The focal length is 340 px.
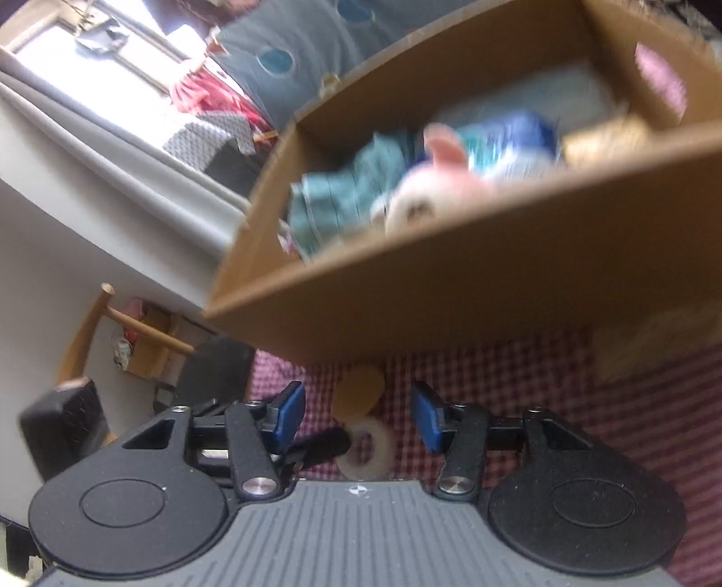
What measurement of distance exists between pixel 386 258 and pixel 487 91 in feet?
0.91

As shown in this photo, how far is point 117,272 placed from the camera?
1.02m

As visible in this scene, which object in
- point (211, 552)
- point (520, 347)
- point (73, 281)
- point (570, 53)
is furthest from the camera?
point (73, 281)

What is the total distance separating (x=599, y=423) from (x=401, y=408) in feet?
0.42

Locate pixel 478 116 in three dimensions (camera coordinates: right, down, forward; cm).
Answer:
(11.7, -18.6, 27.7)

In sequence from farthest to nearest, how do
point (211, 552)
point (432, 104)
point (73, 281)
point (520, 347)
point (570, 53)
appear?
point (73, 281)
point (432, 104)
point (570, 53)
point (520, 347)
point (211, 552)

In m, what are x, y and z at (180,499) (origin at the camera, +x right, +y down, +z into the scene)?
(-0.034, 0.036, 0.050)

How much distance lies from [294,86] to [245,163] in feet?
1.98

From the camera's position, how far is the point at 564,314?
153 millimetres

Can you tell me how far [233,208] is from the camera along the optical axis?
117.2 centimetres

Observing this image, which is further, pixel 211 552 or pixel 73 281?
pixel 73 281

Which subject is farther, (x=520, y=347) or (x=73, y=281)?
(x=73, y=281)

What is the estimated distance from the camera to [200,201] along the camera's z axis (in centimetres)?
108.5

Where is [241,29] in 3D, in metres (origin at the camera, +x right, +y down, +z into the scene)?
(-0.631, -1.493, 1.270)

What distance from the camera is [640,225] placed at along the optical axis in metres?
0.09

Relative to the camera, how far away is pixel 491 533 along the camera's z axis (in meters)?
0.05

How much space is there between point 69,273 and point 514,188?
1693 mm

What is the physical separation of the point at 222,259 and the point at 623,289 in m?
1.20

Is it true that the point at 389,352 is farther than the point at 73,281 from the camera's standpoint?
No

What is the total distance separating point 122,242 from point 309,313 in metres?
1.11

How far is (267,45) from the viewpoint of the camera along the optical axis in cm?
135.9

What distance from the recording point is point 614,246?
0.10 m

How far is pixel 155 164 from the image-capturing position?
38.05 inches
